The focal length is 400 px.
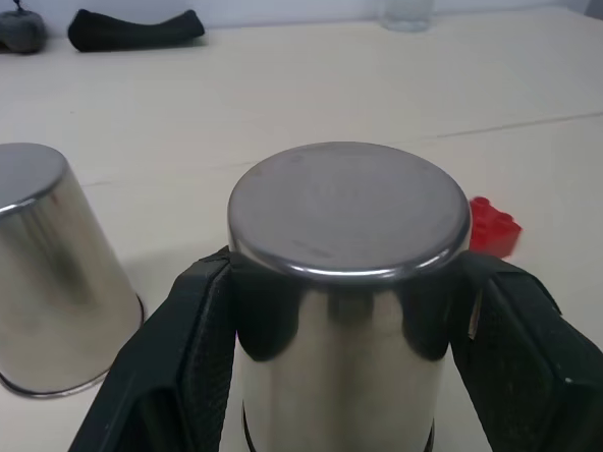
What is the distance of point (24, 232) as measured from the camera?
0.124 metres

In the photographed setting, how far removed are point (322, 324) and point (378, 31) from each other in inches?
24.34

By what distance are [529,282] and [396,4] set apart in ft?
1.995

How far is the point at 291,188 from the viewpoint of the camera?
3.45 inches

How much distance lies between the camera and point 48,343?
14.3 cm

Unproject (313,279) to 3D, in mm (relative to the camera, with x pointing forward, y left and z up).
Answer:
(67, -2, -9)

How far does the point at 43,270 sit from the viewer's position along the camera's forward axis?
132 millimetres

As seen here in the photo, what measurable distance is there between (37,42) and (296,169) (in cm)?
53.9

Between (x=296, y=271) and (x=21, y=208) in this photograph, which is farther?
(x=21, y=208)

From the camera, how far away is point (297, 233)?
7.4cm

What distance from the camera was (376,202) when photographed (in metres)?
0.082

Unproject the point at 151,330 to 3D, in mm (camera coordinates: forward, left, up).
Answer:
(65, 24, -17)

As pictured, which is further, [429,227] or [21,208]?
[21,208]

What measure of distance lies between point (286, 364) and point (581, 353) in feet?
0.164

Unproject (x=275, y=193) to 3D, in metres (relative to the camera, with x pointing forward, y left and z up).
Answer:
(0.086, 0.006, 0.007)

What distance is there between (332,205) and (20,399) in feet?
0.493

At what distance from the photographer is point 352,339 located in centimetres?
7.1

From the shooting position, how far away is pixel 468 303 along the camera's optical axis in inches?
3.13

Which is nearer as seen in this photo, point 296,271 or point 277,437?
point 296,271

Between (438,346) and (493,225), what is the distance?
147mm

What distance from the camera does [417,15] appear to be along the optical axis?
1.887 ft
